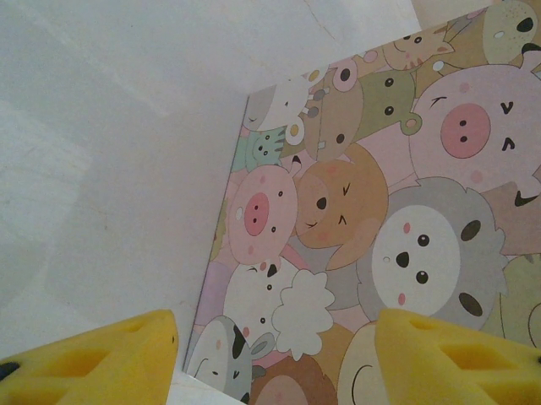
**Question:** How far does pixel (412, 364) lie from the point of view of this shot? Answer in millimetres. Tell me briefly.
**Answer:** From the lens, pixel (412, 364) is about 70 millimeters away.

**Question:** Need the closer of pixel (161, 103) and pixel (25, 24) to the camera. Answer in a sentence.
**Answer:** Of pixel (161, 103) and pixel (25, 24), nearest the camera position is pixel (25, 24).

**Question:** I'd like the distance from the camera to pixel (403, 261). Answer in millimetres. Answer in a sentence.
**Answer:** In this image, the depth of pixel (403, 261) is roughly 156 millimeters.

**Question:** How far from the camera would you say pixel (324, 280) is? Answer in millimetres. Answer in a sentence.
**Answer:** The distance from the camera to pixel (324, 280) comes out to 179 millimeters.

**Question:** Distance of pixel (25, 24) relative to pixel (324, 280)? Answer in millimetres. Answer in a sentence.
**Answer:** Measured point to point, pixel (324, 280) and pixel (25, 24) are 190 millimeters apart.

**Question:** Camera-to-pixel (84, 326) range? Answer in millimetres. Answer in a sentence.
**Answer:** From the viewpoint of this photo, pixel (84, 326) is 168 millimeters away.

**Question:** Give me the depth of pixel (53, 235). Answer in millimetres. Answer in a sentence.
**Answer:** Seen from the camera, pixel (53, 235) lies at a depth of 158 millimeters.

